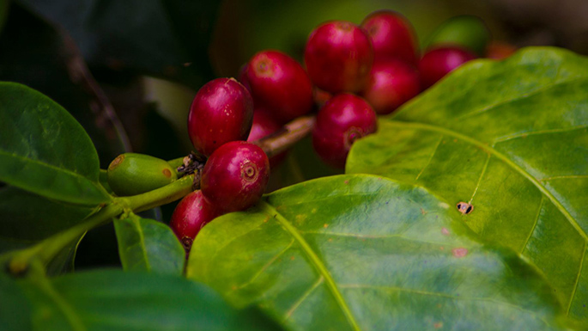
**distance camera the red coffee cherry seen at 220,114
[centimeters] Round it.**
About 14 cm

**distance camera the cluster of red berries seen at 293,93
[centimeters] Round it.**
About 17 cm

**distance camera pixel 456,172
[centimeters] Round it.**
About 15 cm

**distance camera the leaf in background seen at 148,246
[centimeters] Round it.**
About 12 cm

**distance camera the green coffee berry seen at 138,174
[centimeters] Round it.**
About 13 cm

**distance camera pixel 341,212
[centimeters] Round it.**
About 13 cm

